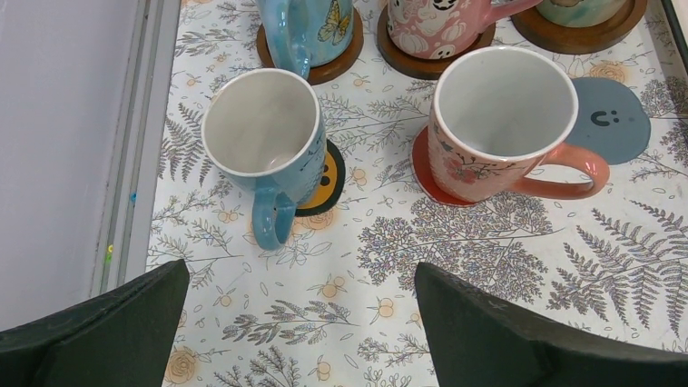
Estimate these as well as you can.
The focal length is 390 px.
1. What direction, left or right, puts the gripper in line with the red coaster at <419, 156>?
right
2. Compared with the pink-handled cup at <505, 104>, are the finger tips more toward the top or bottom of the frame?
bottom
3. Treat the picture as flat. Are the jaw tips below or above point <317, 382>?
above
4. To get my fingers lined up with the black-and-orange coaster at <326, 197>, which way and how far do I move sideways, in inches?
0.8 inches right
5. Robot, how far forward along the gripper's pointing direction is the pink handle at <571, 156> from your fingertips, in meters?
0.102 meters
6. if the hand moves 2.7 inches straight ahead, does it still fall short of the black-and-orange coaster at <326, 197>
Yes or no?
yes
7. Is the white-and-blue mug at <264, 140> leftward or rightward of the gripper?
left
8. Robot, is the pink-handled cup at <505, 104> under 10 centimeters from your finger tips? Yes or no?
no
